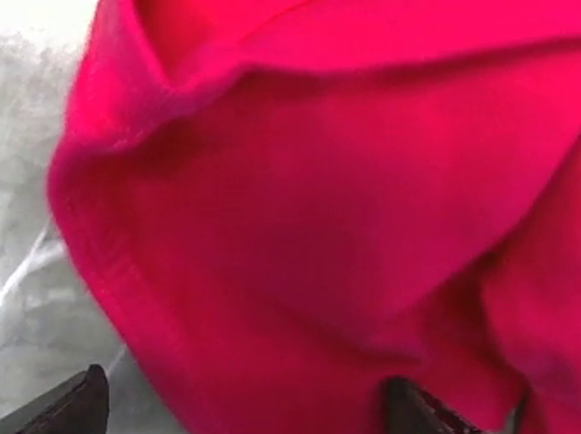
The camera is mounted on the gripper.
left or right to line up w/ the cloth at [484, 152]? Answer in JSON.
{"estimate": "right"}
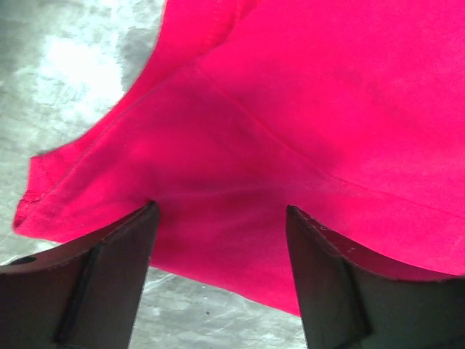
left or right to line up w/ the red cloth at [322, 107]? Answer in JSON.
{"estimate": "right"}
